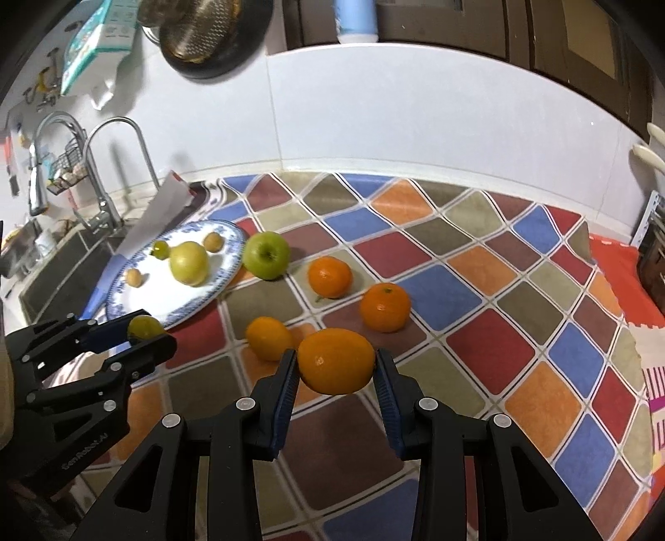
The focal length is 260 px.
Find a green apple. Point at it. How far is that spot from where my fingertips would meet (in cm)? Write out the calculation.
Where the fingertips would meet: pixel (338, 357), depth ≈ 12.9 cm
Green apple: pixel (266, 254), depth ≈ 24.1 cm
Ahead = object depth − fingertip depth = 24.1 − 12.9 = 11.2 cm
Right of the fingertips ≈ -6.9 cm
Down from the fingertips ≈ -6.7 cm
Straight-line distance = √(ahead² + right² + down²) = √(11.2² + (-6.9)² + (-6.7)²) = 14.8 cm
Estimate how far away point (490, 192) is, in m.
0.306
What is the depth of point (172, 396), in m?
0.172
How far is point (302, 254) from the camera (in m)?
0.293
